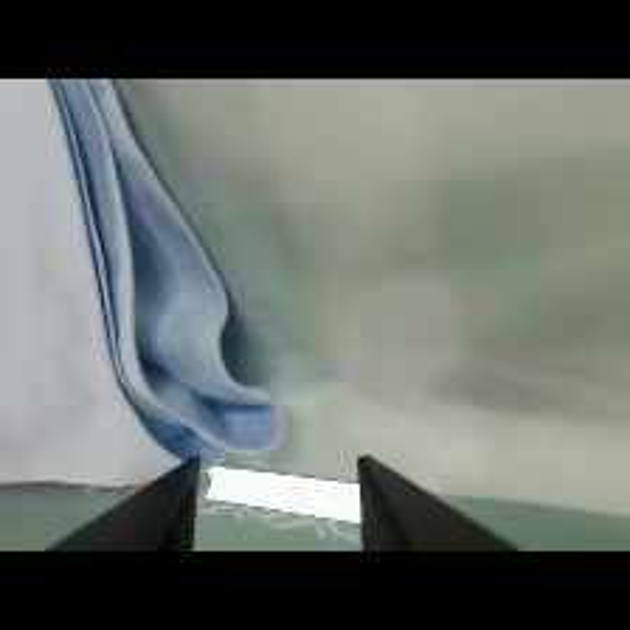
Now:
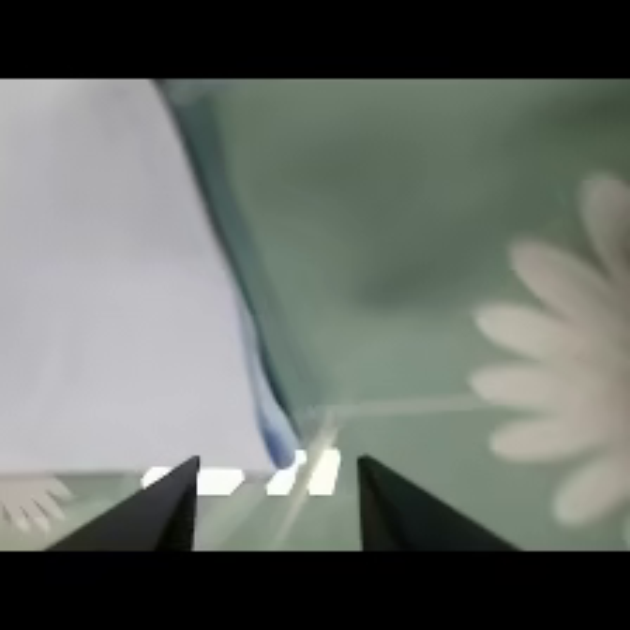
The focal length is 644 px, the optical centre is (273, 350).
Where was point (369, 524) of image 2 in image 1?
on the gripper
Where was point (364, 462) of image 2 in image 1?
on the gripper
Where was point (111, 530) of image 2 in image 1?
on the gripper
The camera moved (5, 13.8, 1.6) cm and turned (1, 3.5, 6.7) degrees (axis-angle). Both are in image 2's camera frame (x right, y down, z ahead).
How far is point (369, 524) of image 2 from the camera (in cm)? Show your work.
Same point in image 1: it moves with the camera, so can't triangulate
Estimated depth ≈ 18.0 cm
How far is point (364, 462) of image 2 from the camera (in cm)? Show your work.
Same point in image 1: it moves with the camera, so can't triangulate
Estimated depth ≈ 19.1 cm
